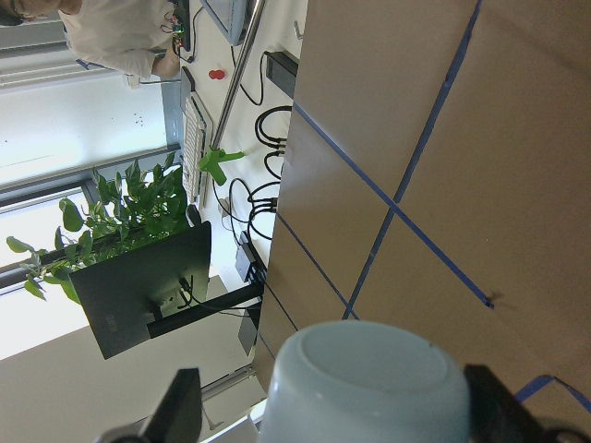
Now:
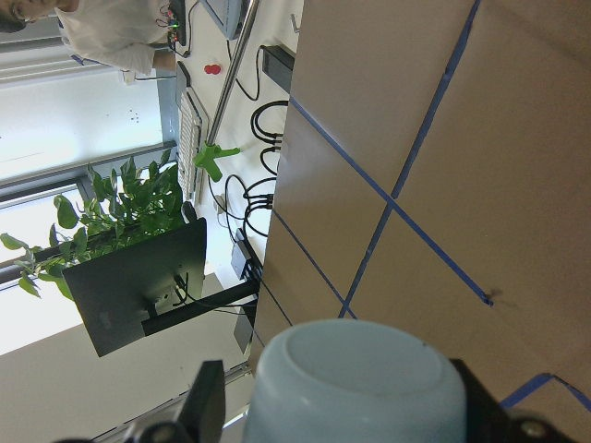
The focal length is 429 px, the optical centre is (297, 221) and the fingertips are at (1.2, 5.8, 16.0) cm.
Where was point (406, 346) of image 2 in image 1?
[413, 346]
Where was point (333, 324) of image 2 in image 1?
[344, 325]
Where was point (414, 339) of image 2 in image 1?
[420, 339]
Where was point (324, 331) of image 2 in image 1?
[336, 332]
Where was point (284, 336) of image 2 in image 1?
[300, 336]
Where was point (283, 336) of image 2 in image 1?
[298, 336]
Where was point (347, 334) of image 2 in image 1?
[357, 334]
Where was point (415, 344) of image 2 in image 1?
[421, 344]
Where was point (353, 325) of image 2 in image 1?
[362, 326]
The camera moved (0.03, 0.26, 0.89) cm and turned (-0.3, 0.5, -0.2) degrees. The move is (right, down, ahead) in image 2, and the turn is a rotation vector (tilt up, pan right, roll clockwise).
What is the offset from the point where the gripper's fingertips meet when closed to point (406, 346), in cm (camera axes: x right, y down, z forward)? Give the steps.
In image 1: (413, 346)
Lens distortion: small
Corrected for the turn = (413, 346) rotated by (0.3, -0.5, 0.2) degrees = (408, 344)
Disparity in x = 408 - 406 = 2 px, too small to triangulate
Estimated depth ≈ 14.1 cm
Right of the camera = (x - centre x) · depth / focal length = (406 - 297) · 14.1 / 429 = 3.6 cm
Down from the camera = (y - centre y) · depth / focal length = (346 - 221) · 14.1 / 429 = 4.1 cm
Offset = (right, down, depth) - fingertips = (3.6, 4.1, 14.1) - (1.2, 5.8, 16.0) = (2.4, -1.7, -1.9) cm
If I closed now, would that point be between the fingertips? no
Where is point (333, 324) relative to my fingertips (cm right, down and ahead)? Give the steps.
In image 1: (344, 325)
Lens distortion: small
Corrected for the turn = (344, 325) rotated by (0.3, -0.5, 0.2) degrees = (340, 323)
Disparity in x = 340 - 333 = 7 px, too small to triangulate
Estimated depth ≈ 15.2 cm
Right of the camera = (x - centre x) · depth / focal length = (333 - 297) · 15.2 / 429 = 1.3 cm
Down from the camera = (y - centre y) · depth / focal length = (324 - 221) · 15.2 / 429 = 3.6 cm
Offset = (right, down, depth) - fingertips = (1.3, 3.6, 15.2) - (1.2, 5.8, 16.0) = (0.1, -2.2, -0.8) cm
If I closed now, would that point be between the fingertips? no
